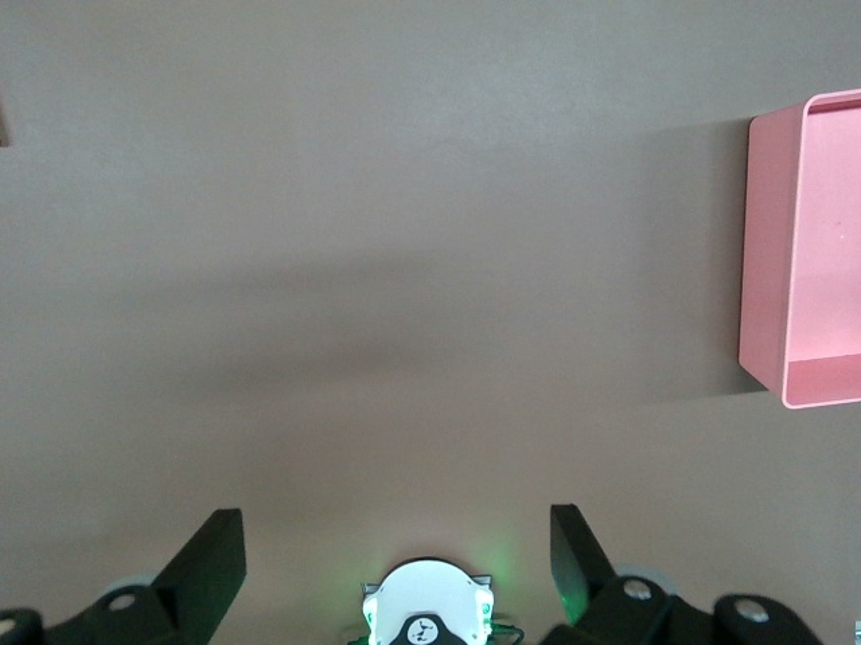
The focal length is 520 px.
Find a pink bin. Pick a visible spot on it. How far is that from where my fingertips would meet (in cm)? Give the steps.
Where the fingertips would meet: at (399, 514), depth ≈ 16.4 cm
Pink bin: at (799, 343), depth ≈ 64.5 cm
Ahead = object depth − fingertip depth = 64.5 − 16.4 = 48.1 cm
Right of the fingertips ≈ 46.8 cm
Down from the fingertips ≈ -3.6 cm
Total distance = √(ahead² + right² + down²) = √(48.1² + 46.8² + (-3.6)²) = 67.2 cm
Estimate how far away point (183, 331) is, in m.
0.641
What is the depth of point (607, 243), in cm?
61.4
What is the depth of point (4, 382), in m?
0.657
